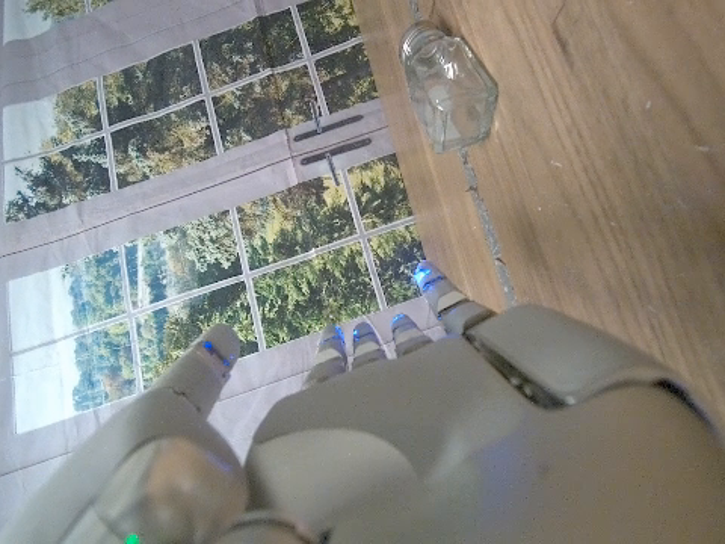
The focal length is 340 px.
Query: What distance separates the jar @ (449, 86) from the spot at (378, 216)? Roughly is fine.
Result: 34 centimeters
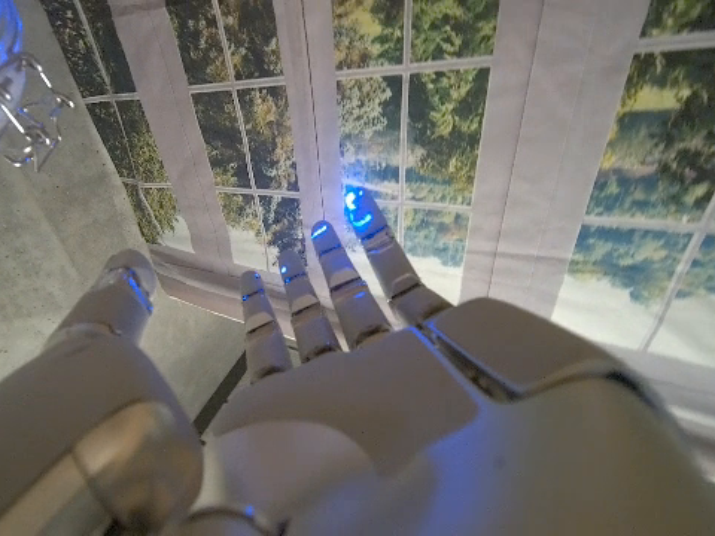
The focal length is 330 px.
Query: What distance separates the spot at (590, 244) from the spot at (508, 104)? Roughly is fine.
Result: 23 centimeters
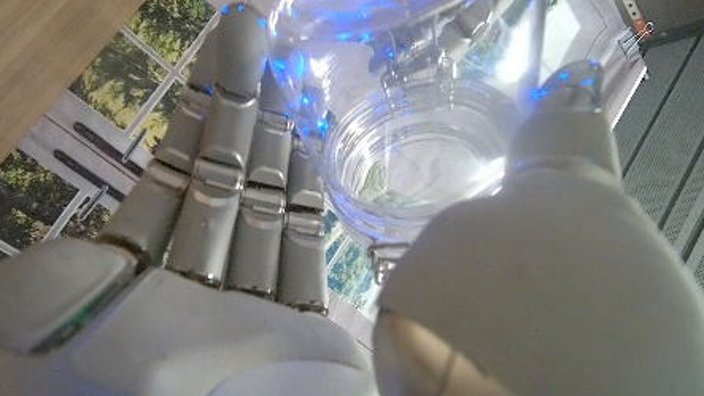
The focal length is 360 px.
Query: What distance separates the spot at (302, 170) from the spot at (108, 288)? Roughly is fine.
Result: 7 centimeters
